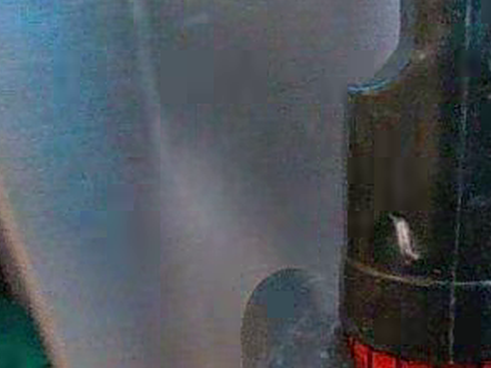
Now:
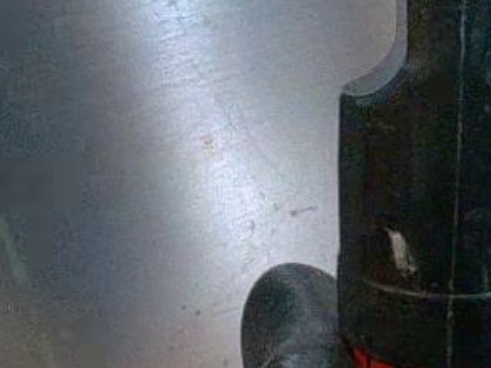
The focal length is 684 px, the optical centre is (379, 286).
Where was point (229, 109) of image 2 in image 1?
out of view
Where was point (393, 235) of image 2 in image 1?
moved
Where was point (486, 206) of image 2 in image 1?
on the gripper
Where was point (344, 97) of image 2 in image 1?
on the gripper
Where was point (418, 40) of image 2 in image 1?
on the gripper
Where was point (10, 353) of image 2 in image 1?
out of view
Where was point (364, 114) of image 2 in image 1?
on the gripper
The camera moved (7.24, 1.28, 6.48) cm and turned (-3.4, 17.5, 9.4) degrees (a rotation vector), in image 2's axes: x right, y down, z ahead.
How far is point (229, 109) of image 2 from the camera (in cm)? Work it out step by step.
Match in image 1: out of view, so can't triangulate
Depth by eye ≈ 27.2 cm
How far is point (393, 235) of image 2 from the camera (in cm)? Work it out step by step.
Match in image 1: it moved, so can't triangulate
Depth by eye ≈ 7.0 cm
